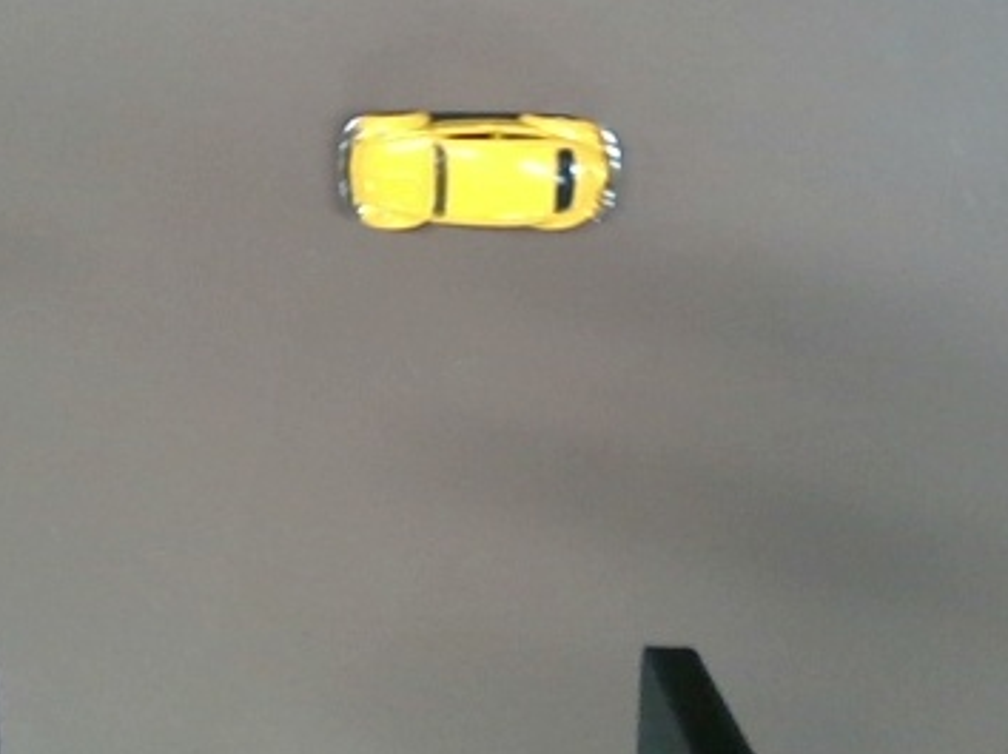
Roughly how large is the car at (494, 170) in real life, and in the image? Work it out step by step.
Real span ≈ 11.4 cm
Edges: (340, 170), (619, 170)
Apparent span = 619 - 340 = 279 px
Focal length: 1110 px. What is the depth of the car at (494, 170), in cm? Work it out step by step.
Depth = focal length · real span / apparent span = 1110 · 11.4 / 279 = 45.4 cm
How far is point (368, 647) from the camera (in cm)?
52.6
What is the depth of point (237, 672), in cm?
53.3
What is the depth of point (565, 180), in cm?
43.6
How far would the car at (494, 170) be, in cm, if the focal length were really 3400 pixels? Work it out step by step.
Depth = focal length · real span / apparent span = 3400 · 11.4 / 279 = 138.9 cm
